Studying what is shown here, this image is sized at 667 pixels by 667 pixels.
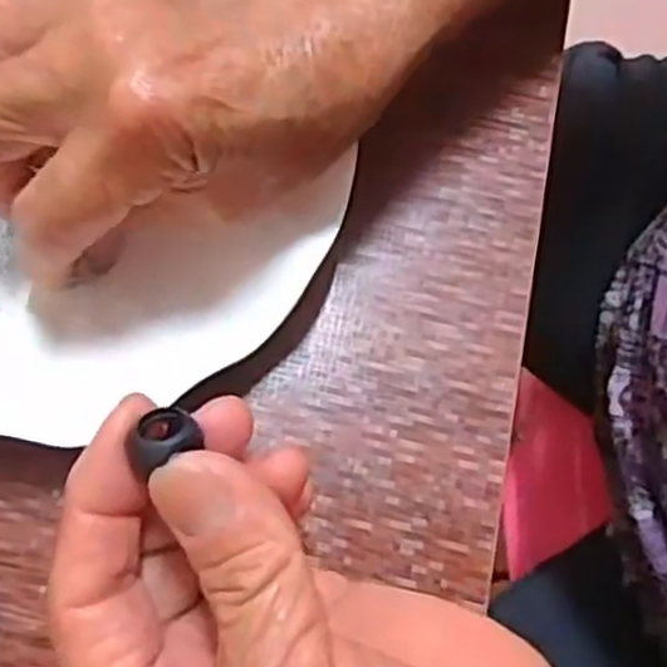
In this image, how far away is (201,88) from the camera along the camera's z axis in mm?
199

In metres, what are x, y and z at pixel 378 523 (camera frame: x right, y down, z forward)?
(0.012, 0.053, 0.254)

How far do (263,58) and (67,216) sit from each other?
6.1 cm

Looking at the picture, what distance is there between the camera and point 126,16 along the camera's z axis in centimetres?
20.1

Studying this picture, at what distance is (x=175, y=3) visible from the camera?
209 millimetres

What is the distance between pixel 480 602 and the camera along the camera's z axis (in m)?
0.251

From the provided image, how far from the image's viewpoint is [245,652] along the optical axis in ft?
0.554

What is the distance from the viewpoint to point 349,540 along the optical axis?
252 mm

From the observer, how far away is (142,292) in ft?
0.845

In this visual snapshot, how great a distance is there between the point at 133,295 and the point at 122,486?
0.290 ft

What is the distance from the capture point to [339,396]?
3.621 feet

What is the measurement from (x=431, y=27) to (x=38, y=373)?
5.63 inches

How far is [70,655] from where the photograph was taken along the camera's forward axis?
0.177m

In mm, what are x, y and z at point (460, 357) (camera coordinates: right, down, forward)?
(148, 26, 1066)

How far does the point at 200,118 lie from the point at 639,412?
215 mm

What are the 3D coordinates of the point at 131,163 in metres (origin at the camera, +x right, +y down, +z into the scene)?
(-0.047, -0.040, 0.200)

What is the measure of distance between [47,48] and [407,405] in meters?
0.930
